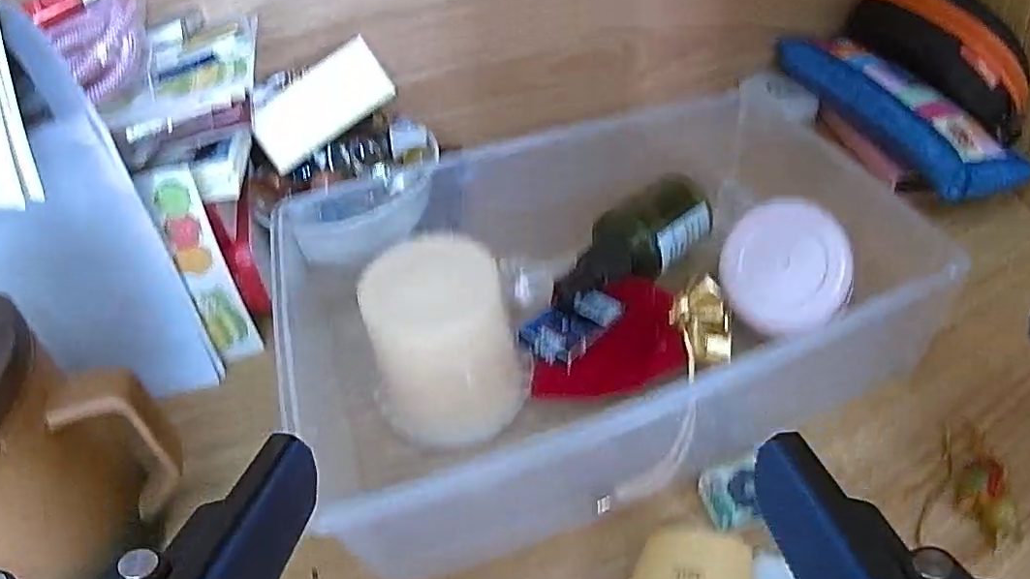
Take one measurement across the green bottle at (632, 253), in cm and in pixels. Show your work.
Real size: about 3.8 cm
Edge pixels: (607, 211), (648, 279)
Size in the image = sqrt((648 - 607)^2 + (279 - 211)^2) = 79 px
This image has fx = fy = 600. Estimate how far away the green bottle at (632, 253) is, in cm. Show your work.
Distance from the camera = focal length * real size / size in the image = 600 * 3.8 / 79 = 28.9 cm
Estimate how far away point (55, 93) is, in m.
0.156
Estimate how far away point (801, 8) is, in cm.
40.8
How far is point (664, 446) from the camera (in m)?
0.185
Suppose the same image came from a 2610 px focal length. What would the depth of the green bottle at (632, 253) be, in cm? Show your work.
Distance from the camera = focal length * real size / size in the image = 2610 * 3.8 / 79 = 125.5 cm
